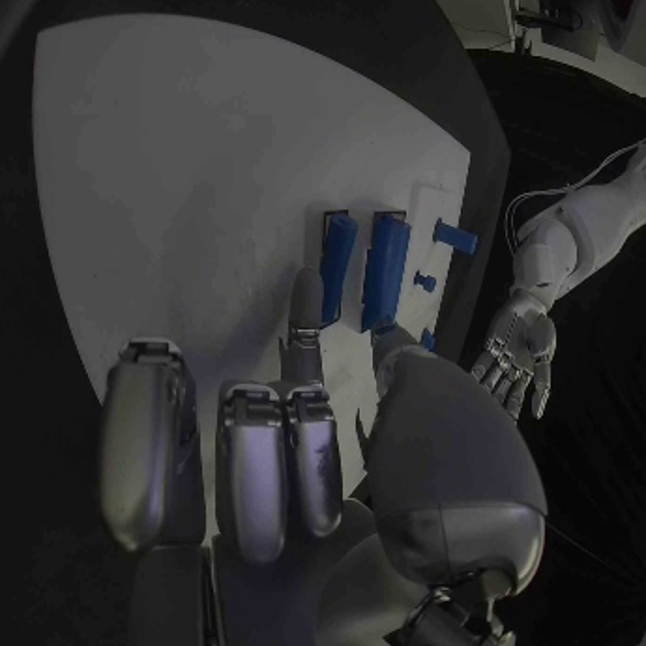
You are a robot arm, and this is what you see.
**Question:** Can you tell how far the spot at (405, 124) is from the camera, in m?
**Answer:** 0.170

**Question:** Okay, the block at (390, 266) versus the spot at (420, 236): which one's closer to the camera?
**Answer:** block at (390, 266)

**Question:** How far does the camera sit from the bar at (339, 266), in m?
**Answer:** 0.138

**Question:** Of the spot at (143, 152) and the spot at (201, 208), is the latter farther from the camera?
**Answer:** yes

